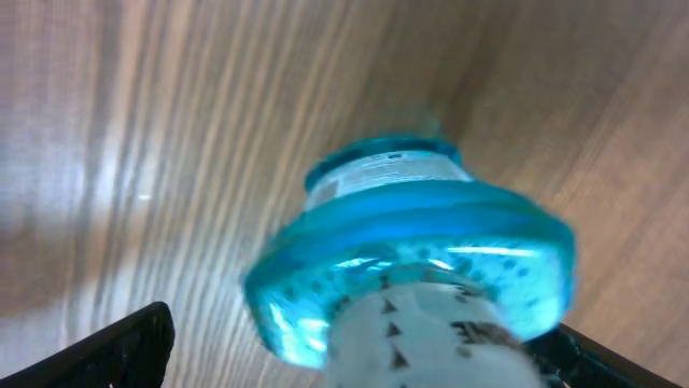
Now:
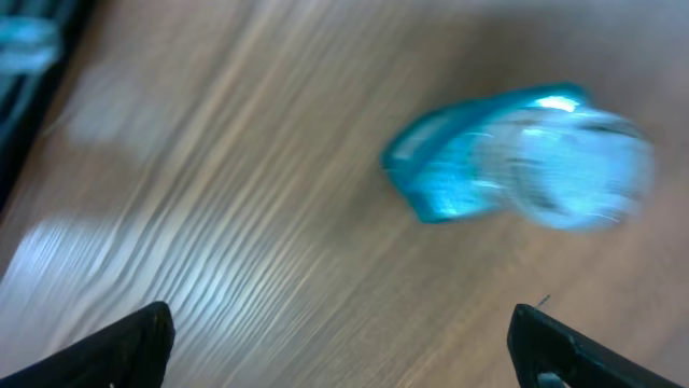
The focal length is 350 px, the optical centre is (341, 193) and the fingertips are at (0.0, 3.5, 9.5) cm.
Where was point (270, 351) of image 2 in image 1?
out of view
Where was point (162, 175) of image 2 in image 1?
[89, 246]
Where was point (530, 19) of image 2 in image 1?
out of view
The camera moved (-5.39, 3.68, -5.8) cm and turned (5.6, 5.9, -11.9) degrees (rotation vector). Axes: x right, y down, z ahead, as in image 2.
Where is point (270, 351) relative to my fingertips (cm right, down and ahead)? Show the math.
Match in image 1: out of view, so can't triangulate
Estimated depth ≈ 29.6 cm
Right of the camera = (x - centre x) · depth / focal length = (270 - 341) · 29.6 / 350 = -6.0 cm
Down from the camera = (y - centre y) · depth / focal length = (351 - 193) · 29.6 / 350 = 13.4 cm
Offset = (right, down, depth) - fingertips = (-6.0, 13.4, 29.6) - (0.0, 3.5, 9.5) = (-6.0, 9.9, 20.1) cm
Between the fingers? no
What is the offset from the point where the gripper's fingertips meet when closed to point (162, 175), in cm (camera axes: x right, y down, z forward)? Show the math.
Match in image 1: (89, 246)
Lens distortion: small
Corrected for the turn = (89, 246) rotated by (-5.6, -5.9, 11.9) degrees = (16, 225)
Disparity in x = 16 - 162 = -146 px
Pixels from centre = 16 - 341 = -325 px
Depth = (focal length · move right - pixels from centre · move ahead) / disparity = (350 · (-5.39) - (-325) · (-5.8)) / (-146) = (-1886.5 - 1885) / (-146) = -3771.5 / (-146) = 25.8 cm
Right of the camera = (x - centre x) · depth / focal length = (162 - 341) · 25.8 / 350 = -13.2 cm
Down from the camera = (y - centre y) · depth / focal length = (175 - 193) · 25.8 / 350 = -1.3 cm
Offset = (right, down, depth) - fingertips = (-13.2, -1.3, 25.8) - (0.0, 3.5, 9.5) = (-13.2, -4.8, 16.3) cm
Between the fingers? no
